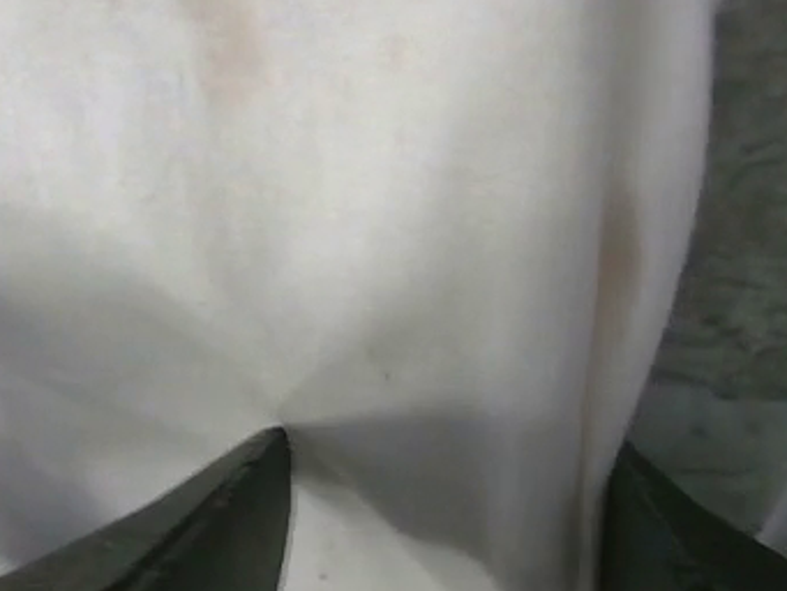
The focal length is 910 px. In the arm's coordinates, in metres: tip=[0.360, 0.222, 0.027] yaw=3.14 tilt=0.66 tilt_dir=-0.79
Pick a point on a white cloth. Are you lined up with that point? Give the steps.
White cloth: at (160, 125)
Going straight down, the gripper lands at: (436, 453)
Error right in the image ≈ -0.047 m
Error up in the image ≈ 0.051 m
Image right, in the arm's axes = (cos(yaw), sin(yaw)) = (cos(3.14), sin(3.14)) = (-1.000, 0.002)
Image up, in the arm's axes = (-sin(yaw), cos(yaw)) = (-0.002, -1.000)
Move = error right × image right + error up × image up = -0.047 × (-1.000, 0.002) + 0.051 × (-0.002, -1.000) = (0.047, -0.051) m
New position = tip + move = (0.360, 0.222) + (0.047, -0.051) = (0.407, 0.171) m
Distance to move = √(0.047² + (-0.051)²) = 0.069 m
Lined up (within 0.02 m)? 0.069 ≥ 0.02, so no
